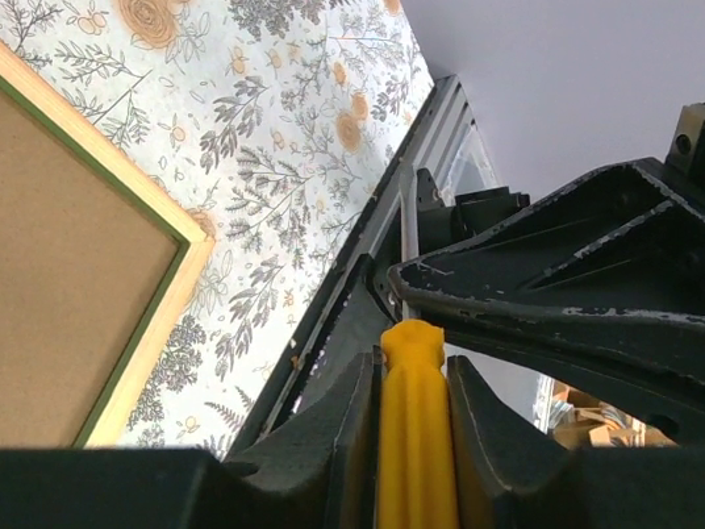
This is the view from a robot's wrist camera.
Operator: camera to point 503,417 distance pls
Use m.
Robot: 0.092 meters
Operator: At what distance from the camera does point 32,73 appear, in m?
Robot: 0.301 meters
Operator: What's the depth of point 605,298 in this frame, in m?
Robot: 0.140 meters
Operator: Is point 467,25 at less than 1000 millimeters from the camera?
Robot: Yes
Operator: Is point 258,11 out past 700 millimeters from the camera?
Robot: No
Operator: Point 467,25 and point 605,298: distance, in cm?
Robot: 70.4 centimeters
